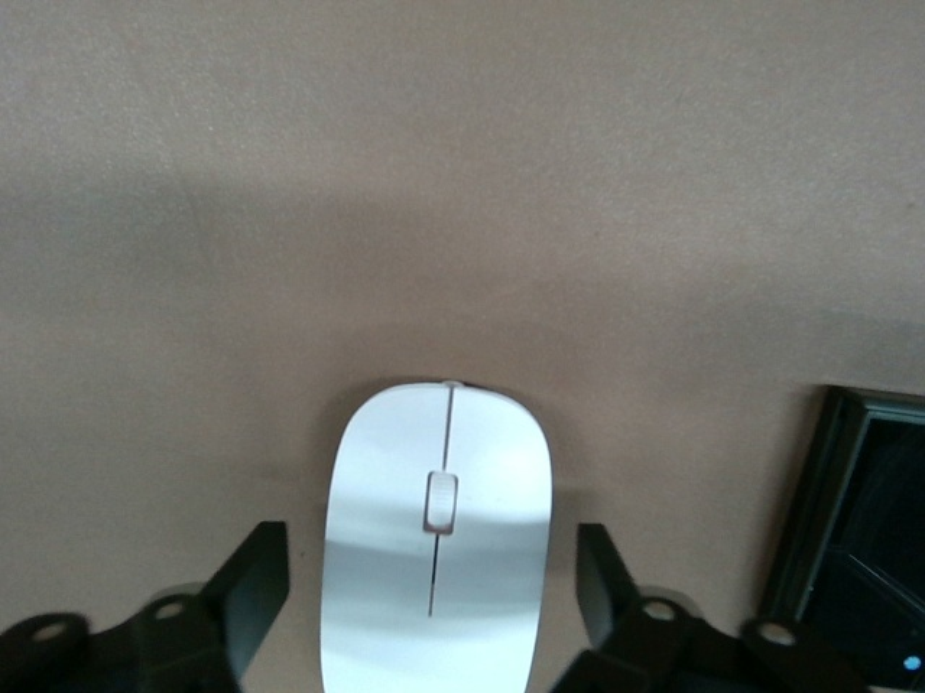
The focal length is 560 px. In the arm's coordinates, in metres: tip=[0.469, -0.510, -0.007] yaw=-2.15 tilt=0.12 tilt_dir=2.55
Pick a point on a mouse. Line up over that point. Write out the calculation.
Mouse: pixel (434, 540)
Going straight down, the gripper lands at: (431, 564)
Error right in the picture: about 0.002 m
Error up in the picture: about 0.022 m
Picture right, in the arm's axes = (cos(yaw), sin(yaw)) = (cos(-2.15), sin(-2.15)) = (-0.547, -0.837)
Picture up, in the arm's axes = (-sin(yaw), cos(yaw)) = (0.837, -0.547)
Move = error right * picture right + error up * picture up = 0.002 * (-0.547, -0.837) + 0.022 * (0.837, -0.547) = (0.017, -0.014) m
New position = tip + move = (0.469, -0.510) + (0.017, -0.014) = (0.486, -0.524) m
Distance to move = sqrt(0.017^2 + (-0.014)^2) = 0.022 m
Already lined up (within 0.02 m)? 0.022 >= 0.02, so no
